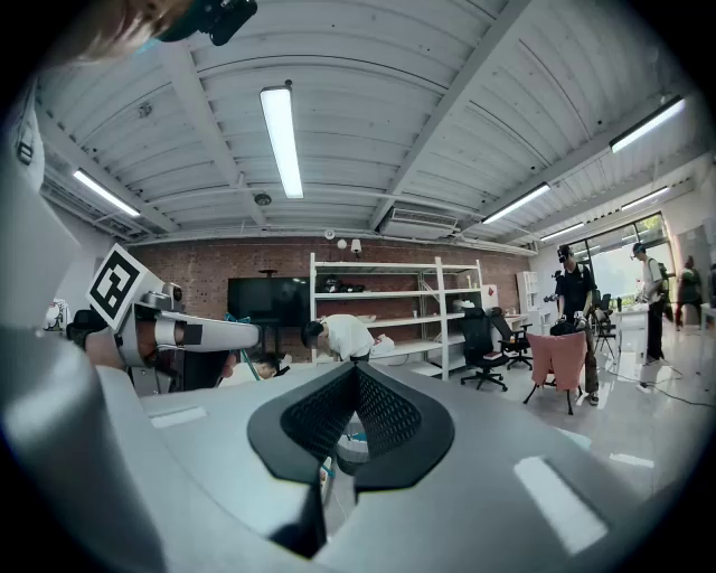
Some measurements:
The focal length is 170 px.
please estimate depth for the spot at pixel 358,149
approx. 1.51 m
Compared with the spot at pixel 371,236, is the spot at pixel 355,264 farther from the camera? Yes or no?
no
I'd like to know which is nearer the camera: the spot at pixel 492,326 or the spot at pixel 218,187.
the spot at pixel 218,187
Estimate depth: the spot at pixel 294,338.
approx. 2.54 m
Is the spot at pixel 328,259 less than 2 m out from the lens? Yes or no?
no
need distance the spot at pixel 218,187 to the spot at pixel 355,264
approx. 2.22 m
